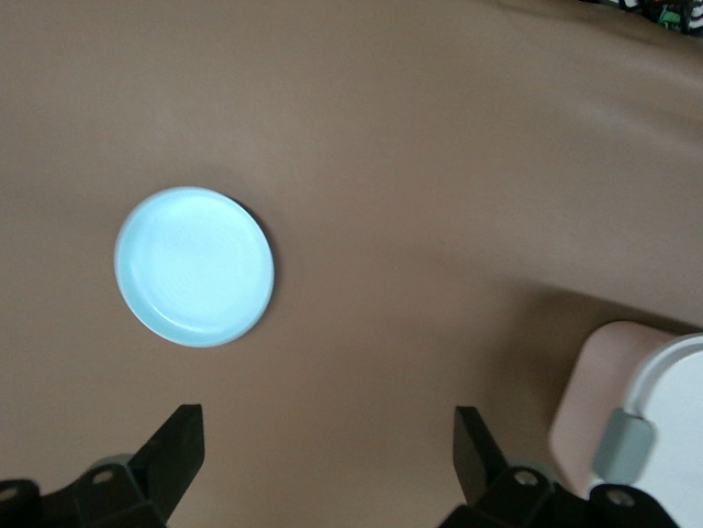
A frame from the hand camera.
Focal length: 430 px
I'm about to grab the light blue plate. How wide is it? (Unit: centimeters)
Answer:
18.8 cm.
